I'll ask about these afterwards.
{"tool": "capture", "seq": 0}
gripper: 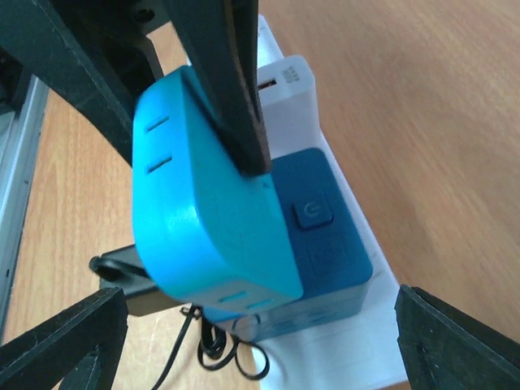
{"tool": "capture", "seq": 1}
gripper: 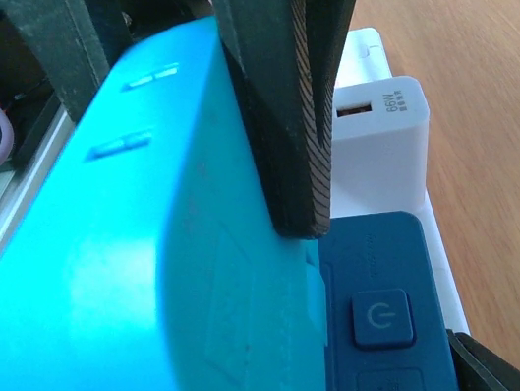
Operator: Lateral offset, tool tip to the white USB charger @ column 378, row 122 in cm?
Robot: 2cm to the right.
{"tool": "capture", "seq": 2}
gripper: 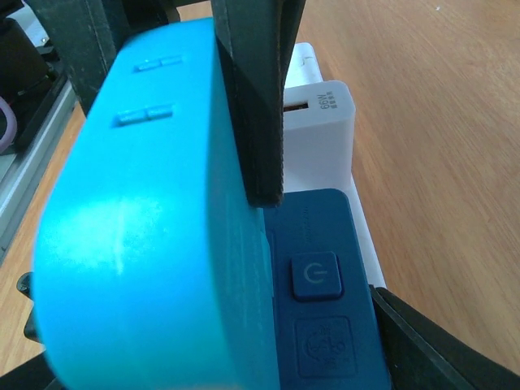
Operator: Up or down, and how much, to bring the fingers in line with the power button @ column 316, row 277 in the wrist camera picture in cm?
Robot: 2cm up.
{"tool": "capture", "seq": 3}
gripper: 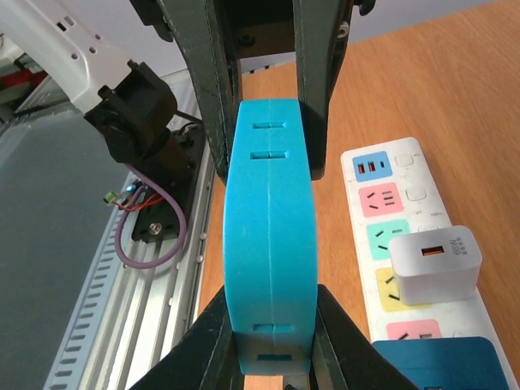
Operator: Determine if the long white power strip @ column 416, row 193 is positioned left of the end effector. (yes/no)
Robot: No.
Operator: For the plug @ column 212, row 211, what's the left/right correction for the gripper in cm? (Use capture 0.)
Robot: 1cm to the left.
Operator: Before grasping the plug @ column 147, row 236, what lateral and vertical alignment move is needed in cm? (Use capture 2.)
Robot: 1cm to the left, 6cm up.
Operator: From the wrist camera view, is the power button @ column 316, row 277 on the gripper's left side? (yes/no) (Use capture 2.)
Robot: No.
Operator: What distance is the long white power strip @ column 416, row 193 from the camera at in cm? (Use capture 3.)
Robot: 30cm.
